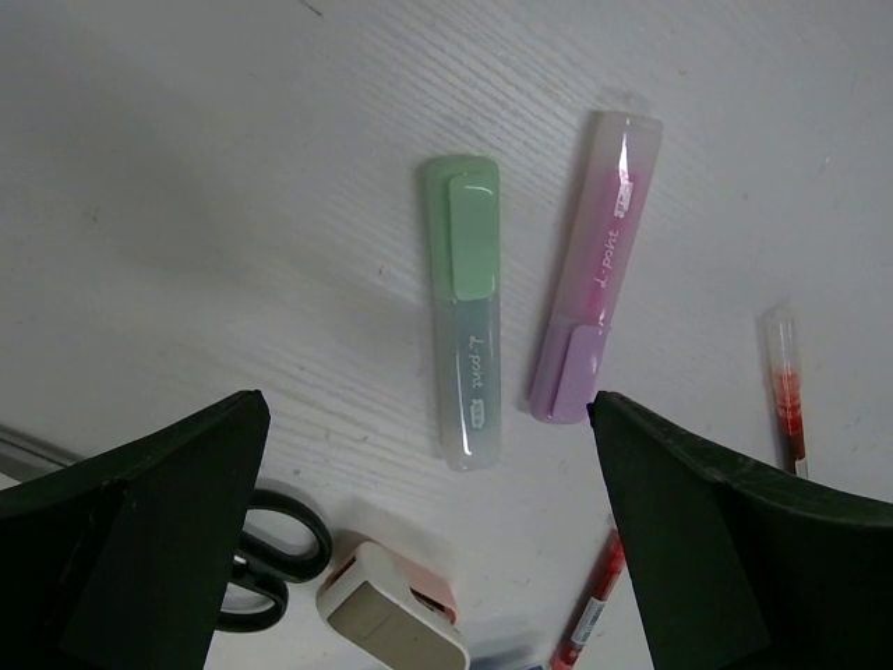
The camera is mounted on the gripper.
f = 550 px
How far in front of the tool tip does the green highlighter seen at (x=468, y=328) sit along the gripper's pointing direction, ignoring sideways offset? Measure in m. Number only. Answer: 0.05
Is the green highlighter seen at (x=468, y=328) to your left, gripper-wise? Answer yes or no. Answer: No
